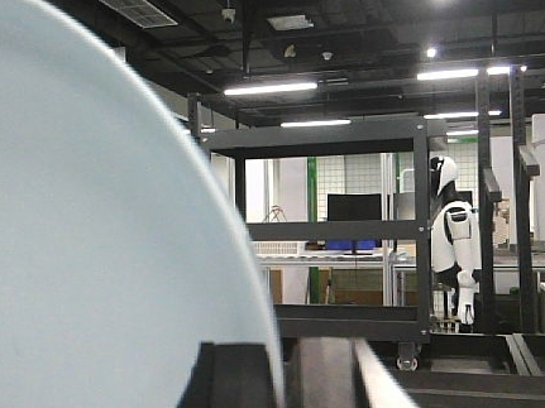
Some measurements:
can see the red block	No
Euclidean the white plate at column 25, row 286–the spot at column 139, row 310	3 cm
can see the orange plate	No
